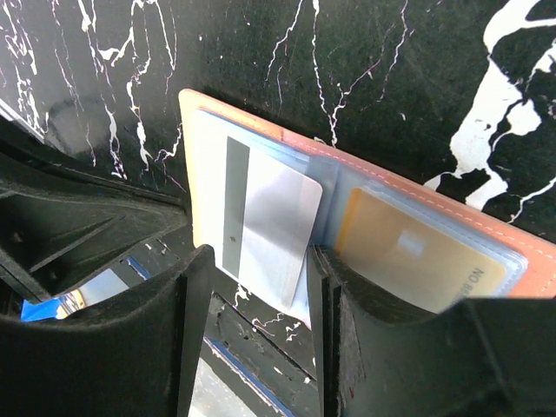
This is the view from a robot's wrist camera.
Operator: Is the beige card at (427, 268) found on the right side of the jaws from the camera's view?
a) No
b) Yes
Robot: b
